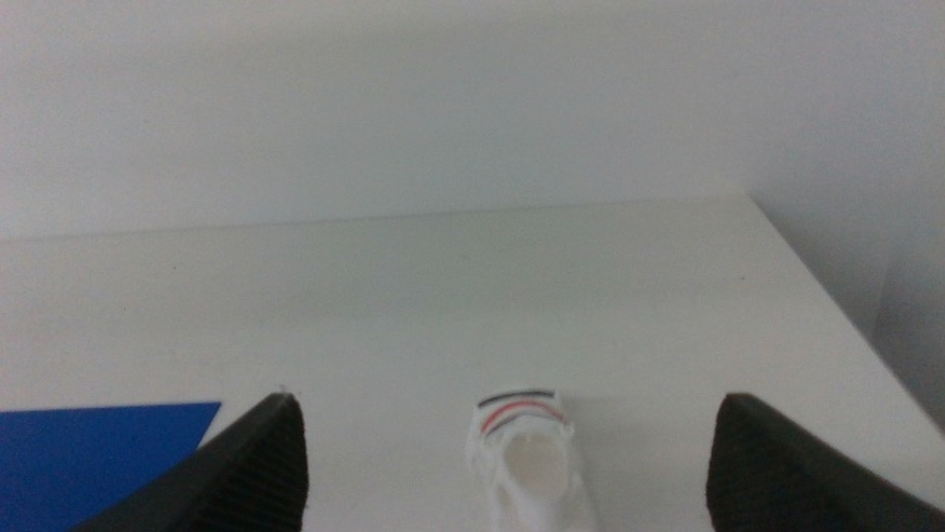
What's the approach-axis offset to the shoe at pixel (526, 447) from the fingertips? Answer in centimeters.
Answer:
16
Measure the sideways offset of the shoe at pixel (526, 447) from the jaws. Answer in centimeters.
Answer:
right by 2
